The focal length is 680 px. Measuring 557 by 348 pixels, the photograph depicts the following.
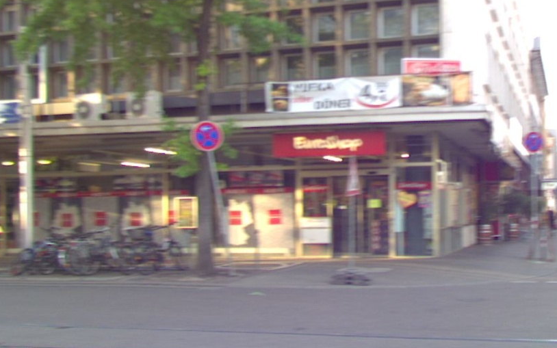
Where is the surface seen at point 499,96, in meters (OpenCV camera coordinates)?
(8.82, -3.06, 26.43)

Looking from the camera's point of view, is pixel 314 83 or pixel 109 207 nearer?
pixel 314 83

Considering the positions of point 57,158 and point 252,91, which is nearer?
point 252,91

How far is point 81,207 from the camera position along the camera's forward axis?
22.3 meters

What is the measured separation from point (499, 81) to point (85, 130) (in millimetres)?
15862

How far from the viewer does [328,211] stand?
2240cm

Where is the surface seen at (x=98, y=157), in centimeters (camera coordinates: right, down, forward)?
(-601, -52, 2501)

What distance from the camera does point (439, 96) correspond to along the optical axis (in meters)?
16.1

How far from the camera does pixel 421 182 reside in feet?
60.3

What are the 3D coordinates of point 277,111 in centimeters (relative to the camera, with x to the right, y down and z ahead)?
(5, -150, 1746)

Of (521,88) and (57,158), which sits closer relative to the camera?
(57,158)

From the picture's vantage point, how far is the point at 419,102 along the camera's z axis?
53.4 feet

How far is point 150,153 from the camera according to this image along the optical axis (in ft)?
72.5

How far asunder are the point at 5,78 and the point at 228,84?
7.32 metres

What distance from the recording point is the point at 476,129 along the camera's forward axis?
17.3 meters

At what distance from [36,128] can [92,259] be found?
16.1 ft

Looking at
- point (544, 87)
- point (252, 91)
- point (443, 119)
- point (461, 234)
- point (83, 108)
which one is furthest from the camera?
point (544, 87)

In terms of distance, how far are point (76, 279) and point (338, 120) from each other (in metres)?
6.95

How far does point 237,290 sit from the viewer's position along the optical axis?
43.5 ft

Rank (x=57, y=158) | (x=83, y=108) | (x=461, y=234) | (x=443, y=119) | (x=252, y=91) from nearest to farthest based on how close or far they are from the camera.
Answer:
(x=443, y=119), (x=252, y=91), (x=83, y=108), (x=461, y=234), (x=57, y=158)

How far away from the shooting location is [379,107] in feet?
54.4

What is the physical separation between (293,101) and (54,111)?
8156 millimetres

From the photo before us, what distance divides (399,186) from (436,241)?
1.75m
